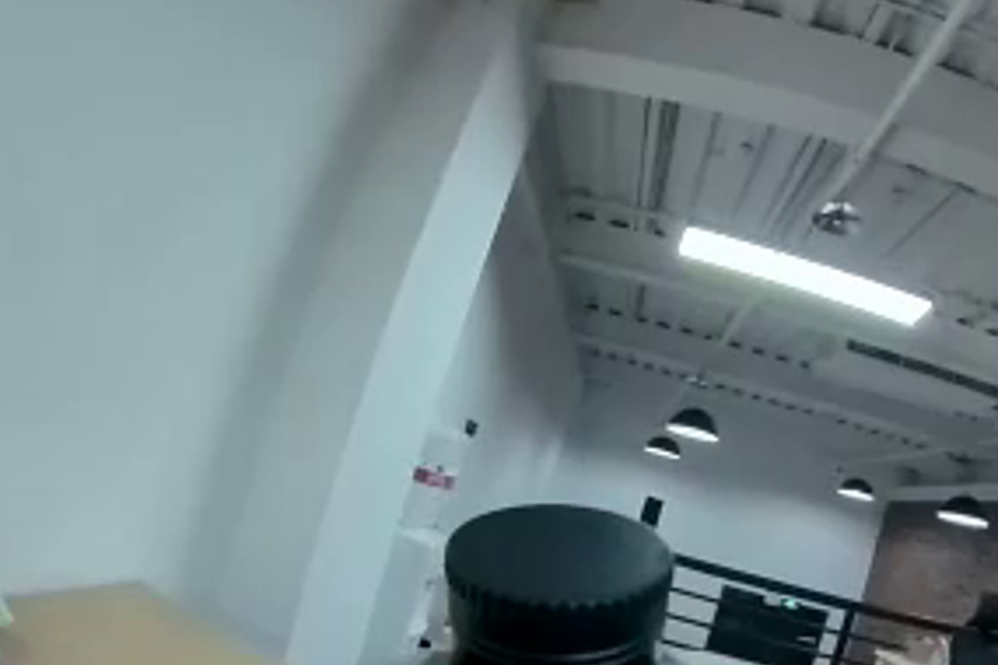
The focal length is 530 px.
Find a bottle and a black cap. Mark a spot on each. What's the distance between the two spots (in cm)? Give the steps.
Bottle: at (579, 656), depth ≈ 8.0 cm
Black cap: at (558, 589), depth ≈ 8.1 cm
Gap across the image ≈ 1.2 cm
Depth gap = 8.1 − 8.0 = 0.1 cm
Distance = √(gap across the image² + depth gap²) = √(1.2² + 0.1²) = 1.2 cm
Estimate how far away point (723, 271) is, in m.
3.390
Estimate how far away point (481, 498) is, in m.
3.719
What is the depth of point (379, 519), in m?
1.622
